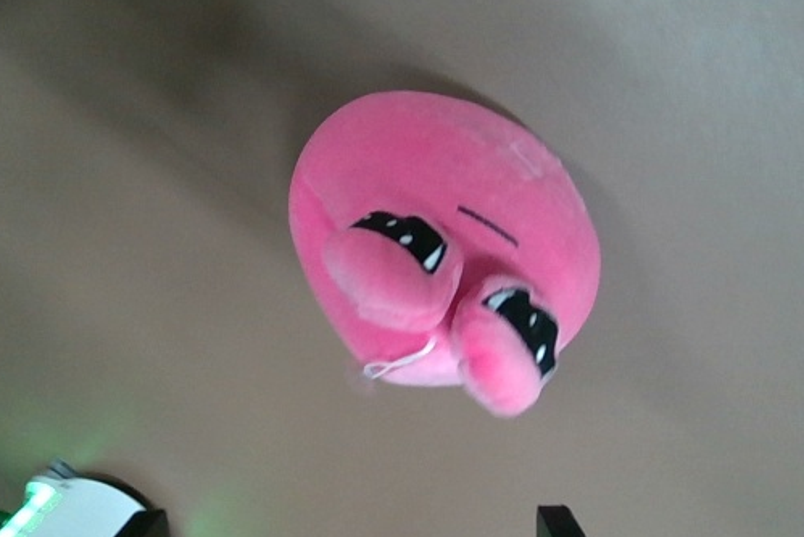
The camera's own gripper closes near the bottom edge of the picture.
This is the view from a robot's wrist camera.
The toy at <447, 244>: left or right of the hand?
right
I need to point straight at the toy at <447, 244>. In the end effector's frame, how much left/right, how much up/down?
3.4 centimetres right; 6.7 centimetres up
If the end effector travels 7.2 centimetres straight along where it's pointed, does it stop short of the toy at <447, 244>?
yes
